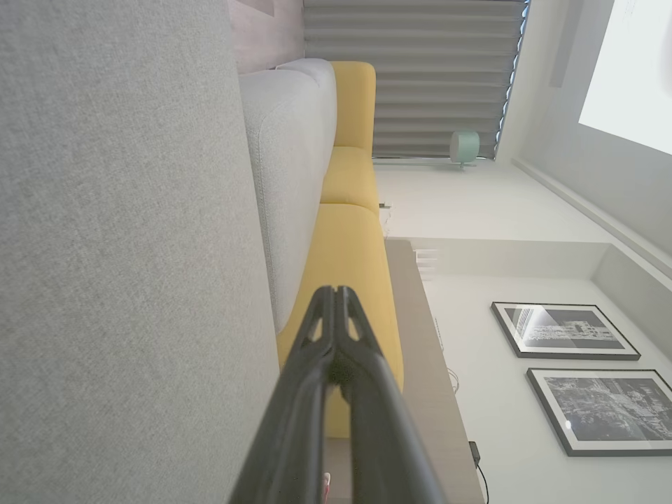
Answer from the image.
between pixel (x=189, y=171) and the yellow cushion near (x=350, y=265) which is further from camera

The yellow cushion near (x=350, y=265) sits farther back.

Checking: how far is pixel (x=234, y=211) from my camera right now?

Its depth is about 35.5 centimetres.

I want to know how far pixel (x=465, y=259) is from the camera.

Pixel (x=465, y=259) sits about 203.5 centimetres away.

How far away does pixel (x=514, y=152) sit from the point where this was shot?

Roughly 333.4 centimetres from the viewpoint.

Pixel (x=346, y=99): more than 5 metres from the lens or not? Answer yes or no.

no

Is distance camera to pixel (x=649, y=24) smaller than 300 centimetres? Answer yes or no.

yes

